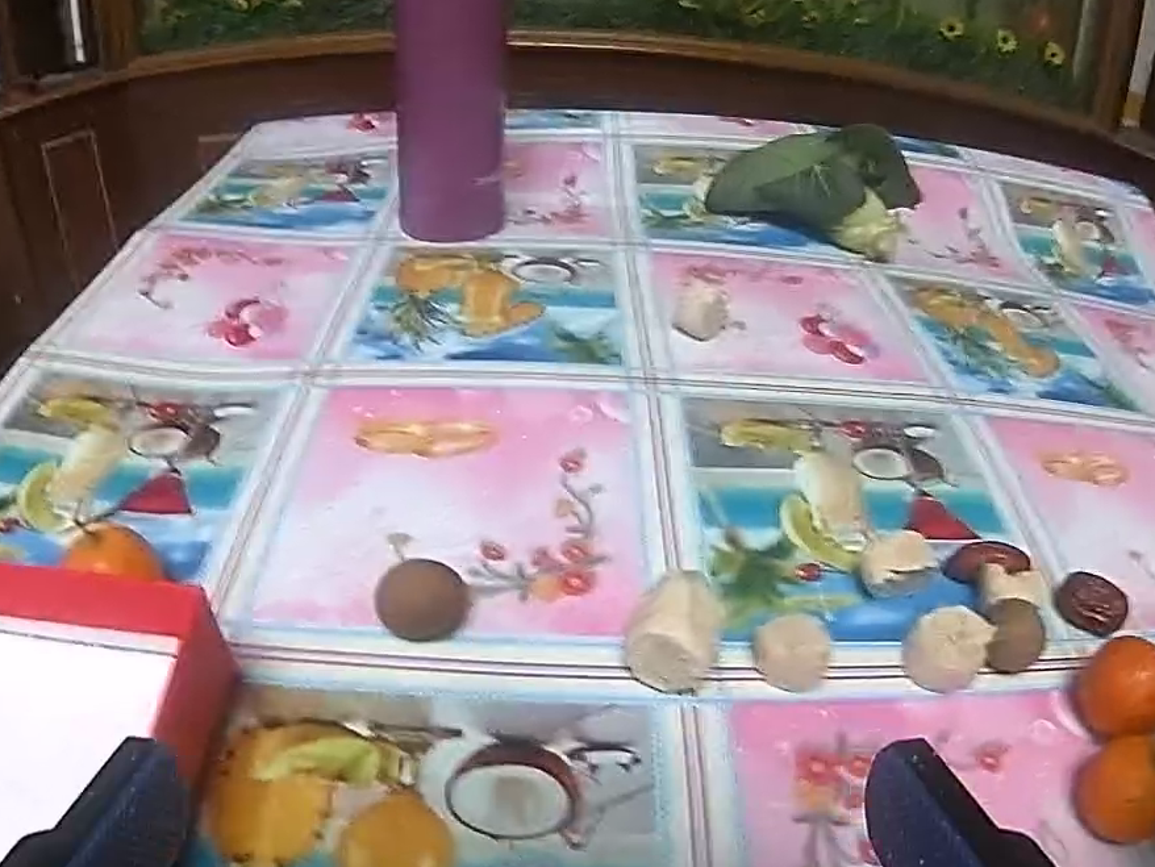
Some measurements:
Is this statement true or false: the brown round fruit at 417,599 is smaller than the purple flask in real life?
=> True
Suppose a depth sensor read the purple flask as exactly as far away as the brown round fruit at 417,599, and the reading for the brown round fruit at 417,599 was accurate. Was the reading for the purple flask too low or too high?
=> Too low
In OpenGL-style texture coordinates with v = 0 at the bottom of the image, which has the greater v, the purple flask or the brown round fruit at 417,599?
=> The purple flask
Shooting from very close at one fixed distance, which of the brown round fruit at 417,599 or the purple flask would need more photos stitched together to cover all of it?
=> The purple flask
